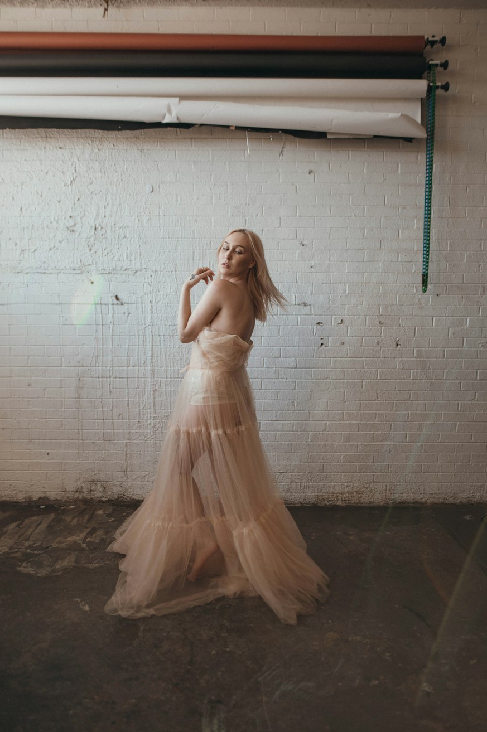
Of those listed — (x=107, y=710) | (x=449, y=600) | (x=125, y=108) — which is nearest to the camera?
(x=107, y=710)

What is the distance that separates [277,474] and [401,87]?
283 cm

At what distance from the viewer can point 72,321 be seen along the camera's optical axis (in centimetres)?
411

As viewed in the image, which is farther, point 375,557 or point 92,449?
point 92,449

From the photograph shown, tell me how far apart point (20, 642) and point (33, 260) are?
262 cm

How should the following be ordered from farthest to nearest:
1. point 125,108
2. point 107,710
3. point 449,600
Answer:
point 125,108 → point 449,600 → point 107,710

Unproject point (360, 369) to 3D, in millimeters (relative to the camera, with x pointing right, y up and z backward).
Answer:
(864, -29, -4192)

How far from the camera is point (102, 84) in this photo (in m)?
3.74

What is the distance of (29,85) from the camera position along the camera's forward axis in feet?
12.2

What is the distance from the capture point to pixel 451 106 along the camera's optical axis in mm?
3989

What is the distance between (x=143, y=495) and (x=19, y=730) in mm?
2261

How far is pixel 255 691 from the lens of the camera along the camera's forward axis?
224cm

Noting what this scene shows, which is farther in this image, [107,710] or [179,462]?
[179,462]

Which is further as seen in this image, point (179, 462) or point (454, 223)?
point (454, 223)

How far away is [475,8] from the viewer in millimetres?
3937

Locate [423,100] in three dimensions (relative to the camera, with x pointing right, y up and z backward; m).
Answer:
(1.26, 1.88, -3.99)

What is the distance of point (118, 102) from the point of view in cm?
374

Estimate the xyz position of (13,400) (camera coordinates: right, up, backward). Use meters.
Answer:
(-1.73, -0.26, -4.18)

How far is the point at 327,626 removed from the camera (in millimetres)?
2693

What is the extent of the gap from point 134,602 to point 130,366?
1.83 meters

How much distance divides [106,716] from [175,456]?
1252mm

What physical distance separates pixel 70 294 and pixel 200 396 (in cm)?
168

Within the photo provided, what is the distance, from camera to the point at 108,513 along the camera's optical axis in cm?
402
